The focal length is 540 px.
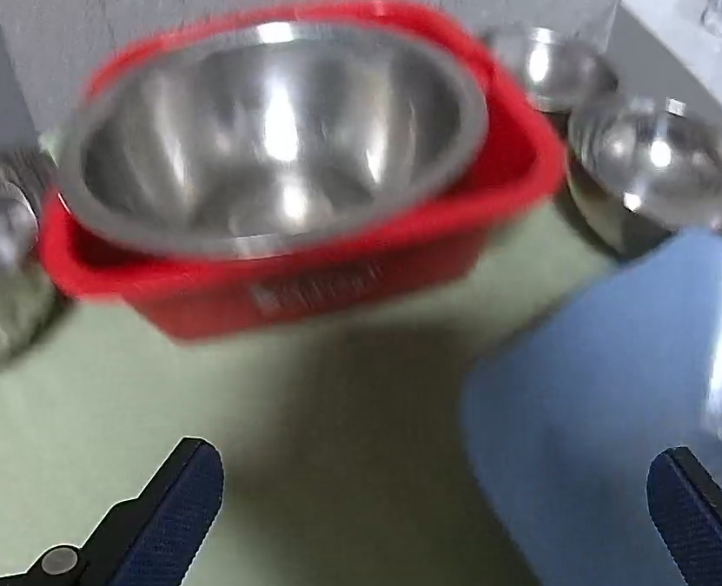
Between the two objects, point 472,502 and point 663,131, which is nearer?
point 472,502

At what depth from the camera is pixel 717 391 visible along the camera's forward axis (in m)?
0.23

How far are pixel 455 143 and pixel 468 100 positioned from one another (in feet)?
0.10

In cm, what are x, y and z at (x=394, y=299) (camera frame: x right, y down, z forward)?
(1.8, 0.3, 29.2)

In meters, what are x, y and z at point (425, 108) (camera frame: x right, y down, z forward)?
(0.033, -0.100, 0.283)

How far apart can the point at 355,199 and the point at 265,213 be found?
5.6 cm

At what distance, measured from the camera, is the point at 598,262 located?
299mm

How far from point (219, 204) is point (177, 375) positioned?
0.12 m

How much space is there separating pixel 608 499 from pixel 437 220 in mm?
140

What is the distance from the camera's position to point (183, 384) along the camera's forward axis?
26.3cm

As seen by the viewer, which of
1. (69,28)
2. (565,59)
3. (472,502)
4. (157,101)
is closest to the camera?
(472,502)

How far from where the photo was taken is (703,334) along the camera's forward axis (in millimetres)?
231

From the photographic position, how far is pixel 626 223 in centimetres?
27.3

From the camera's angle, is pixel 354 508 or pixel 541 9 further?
pixel 541 9

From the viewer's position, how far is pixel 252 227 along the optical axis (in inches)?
12.73

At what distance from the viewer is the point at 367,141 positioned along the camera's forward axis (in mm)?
320

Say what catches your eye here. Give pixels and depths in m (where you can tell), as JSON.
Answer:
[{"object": "round green-covered table", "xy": [258, 430], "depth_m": 0.246}, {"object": "big steel bowl", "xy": [275, 143], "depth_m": 0.339}, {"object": "red plastic basin", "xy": [301, 265]}]

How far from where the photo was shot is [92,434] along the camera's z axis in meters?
0.25
